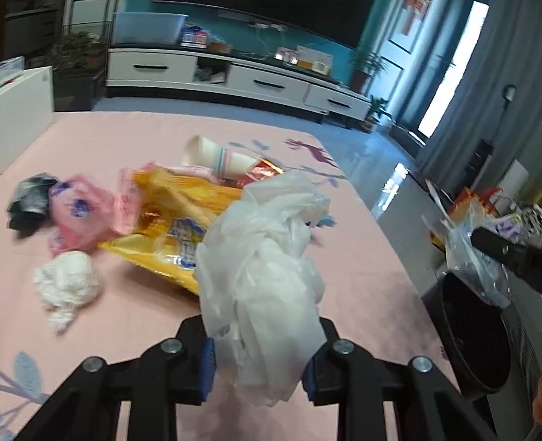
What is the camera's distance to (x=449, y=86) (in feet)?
7.292

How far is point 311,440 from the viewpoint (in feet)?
0.513

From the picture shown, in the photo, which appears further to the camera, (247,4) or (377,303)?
(247,4)

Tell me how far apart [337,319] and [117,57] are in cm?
199.1

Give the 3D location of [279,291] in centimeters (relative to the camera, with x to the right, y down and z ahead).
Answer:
(0.2, 2.0, 7.5)

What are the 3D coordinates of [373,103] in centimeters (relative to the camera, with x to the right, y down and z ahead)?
(106.0, -120.2, 239.8)

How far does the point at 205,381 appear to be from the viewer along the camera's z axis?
0.205ft

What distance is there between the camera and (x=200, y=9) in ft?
4.914

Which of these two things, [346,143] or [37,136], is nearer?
[37,136]

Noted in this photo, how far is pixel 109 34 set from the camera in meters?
1.326

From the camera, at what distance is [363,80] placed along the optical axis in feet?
7.149

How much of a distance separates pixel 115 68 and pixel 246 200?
1986mm

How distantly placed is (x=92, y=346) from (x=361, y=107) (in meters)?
2.556

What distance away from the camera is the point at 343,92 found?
2038mm

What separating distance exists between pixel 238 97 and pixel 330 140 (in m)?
0.780

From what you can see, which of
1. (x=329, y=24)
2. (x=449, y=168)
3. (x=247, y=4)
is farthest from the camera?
(x=449, y=168)

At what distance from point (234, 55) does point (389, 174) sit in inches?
57.10

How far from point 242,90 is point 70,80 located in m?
1.256

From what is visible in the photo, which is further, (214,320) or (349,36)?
(349,36)

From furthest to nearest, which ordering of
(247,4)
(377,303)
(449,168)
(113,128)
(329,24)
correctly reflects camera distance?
1. (449,168)
2. (329,24)
3. (247,4)
4. (113,128)
5. (377,303)

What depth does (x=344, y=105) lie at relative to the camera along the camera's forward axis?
2.138 meters

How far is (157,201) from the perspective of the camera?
0.200m

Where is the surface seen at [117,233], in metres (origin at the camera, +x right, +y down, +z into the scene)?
(-0.158, 0.012, 0.240)
